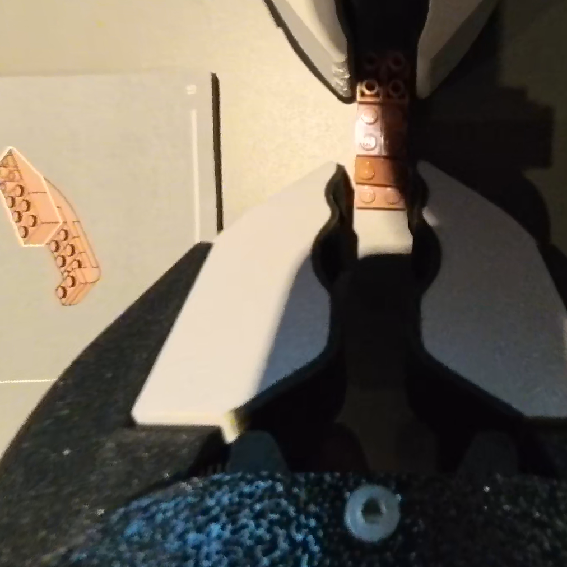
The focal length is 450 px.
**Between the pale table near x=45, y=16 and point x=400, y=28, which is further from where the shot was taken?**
pale table near x=45, y=16

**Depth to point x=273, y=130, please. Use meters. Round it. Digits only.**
0.14

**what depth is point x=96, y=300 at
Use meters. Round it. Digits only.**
0.16

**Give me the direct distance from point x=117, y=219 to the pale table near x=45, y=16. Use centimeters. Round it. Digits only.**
7

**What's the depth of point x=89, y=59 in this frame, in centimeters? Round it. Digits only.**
15

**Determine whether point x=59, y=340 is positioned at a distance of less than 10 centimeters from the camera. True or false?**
False

